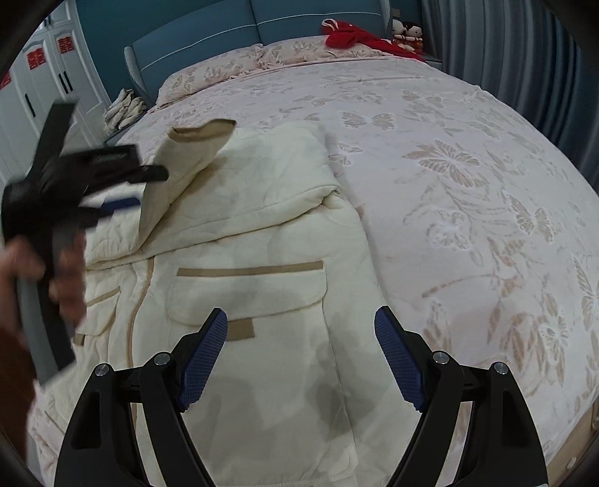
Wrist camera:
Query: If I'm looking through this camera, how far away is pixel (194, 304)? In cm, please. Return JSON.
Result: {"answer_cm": 20.1}
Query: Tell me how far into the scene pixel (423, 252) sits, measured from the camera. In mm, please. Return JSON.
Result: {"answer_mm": 220}
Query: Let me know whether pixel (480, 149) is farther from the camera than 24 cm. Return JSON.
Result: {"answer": true}
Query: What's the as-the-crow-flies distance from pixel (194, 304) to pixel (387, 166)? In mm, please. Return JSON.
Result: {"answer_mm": 309}
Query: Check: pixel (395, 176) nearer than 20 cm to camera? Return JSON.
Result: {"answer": false}
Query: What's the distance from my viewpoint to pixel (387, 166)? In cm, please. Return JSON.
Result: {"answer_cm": 31.1}
